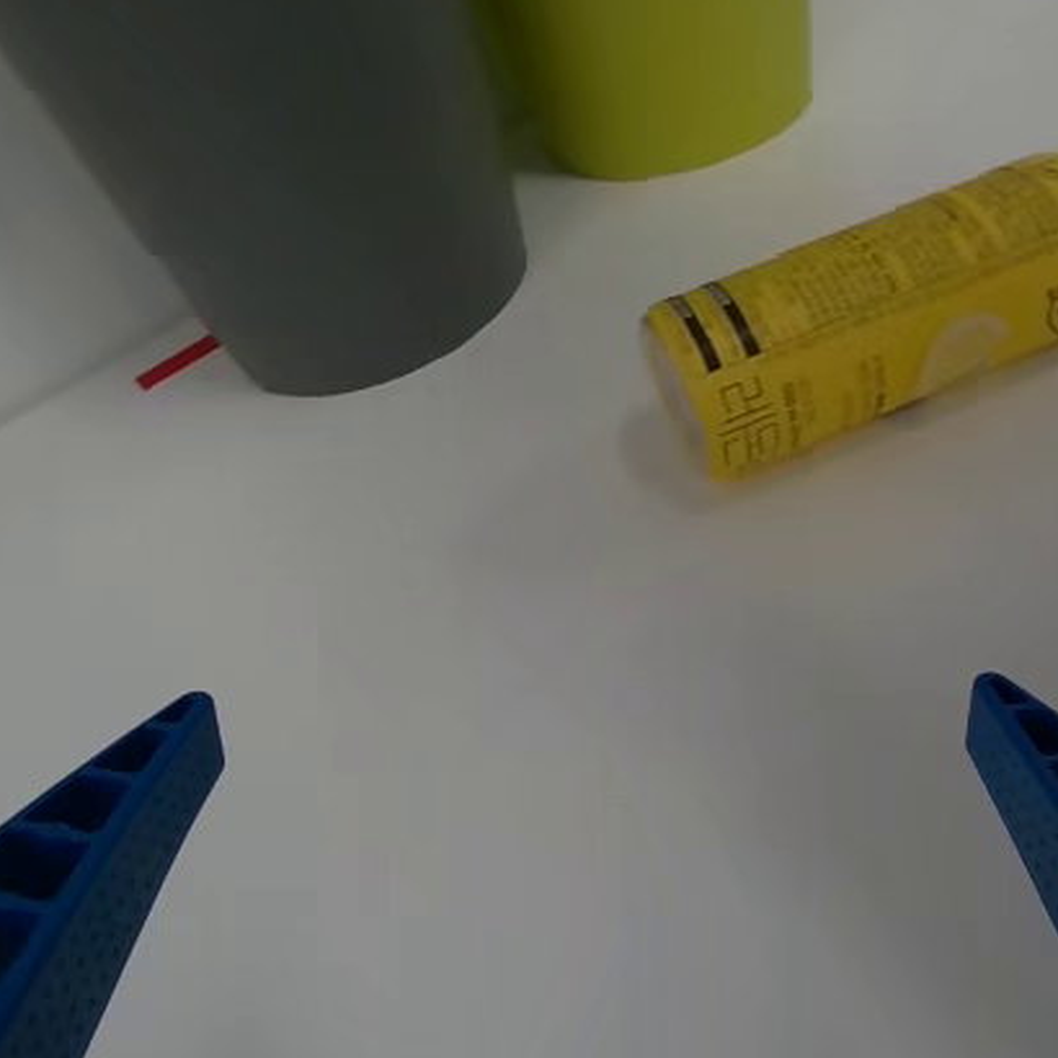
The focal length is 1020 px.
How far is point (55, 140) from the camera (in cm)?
48.6
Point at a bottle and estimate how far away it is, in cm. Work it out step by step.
Location: (907, 318)
Edges: (908, 205), (977, 378)
Span in the image = sqrt((977 - 908)**2 + (378 - 205)**2) = 186 px
Actual span ~ 6.3 cm
Depth = focal length * actual span / span in the image = 1020 * 6.3 / 186 = 34.5 cm
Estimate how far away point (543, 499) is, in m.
0.373
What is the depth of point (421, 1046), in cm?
23.6
